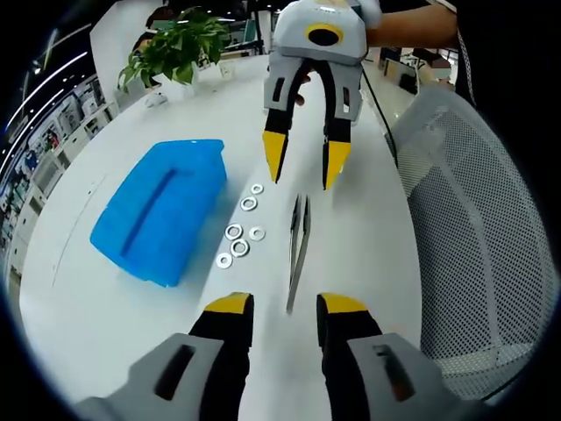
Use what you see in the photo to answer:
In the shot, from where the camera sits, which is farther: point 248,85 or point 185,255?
point 248,85

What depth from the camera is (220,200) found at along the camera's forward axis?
210mm

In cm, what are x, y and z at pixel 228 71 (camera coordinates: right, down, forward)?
(-22.2, -55.7, 55.6)

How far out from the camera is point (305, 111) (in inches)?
13.73

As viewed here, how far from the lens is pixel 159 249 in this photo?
4.69 inches

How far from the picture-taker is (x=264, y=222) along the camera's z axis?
191mm

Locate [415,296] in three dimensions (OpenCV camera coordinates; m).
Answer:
(0.129, 0.083, 0.134)

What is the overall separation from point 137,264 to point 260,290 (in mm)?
145

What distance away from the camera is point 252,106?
14.84 inches

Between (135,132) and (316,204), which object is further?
(135,132)

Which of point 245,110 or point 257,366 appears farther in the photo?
point 245,110

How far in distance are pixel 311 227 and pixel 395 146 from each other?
0.835 feet

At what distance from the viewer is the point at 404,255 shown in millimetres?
161

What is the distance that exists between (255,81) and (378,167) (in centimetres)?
55.3

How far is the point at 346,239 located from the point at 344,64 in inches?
6.71

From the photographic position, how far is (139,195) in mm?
190

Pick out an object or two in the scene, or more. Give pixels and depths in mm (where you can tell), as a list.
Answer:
- washers (235,238): 179 mm
- mesh chair (465,228)
- tweezers (303,245): 174 mm

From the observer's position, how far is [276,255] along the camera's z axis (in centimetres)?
16.9
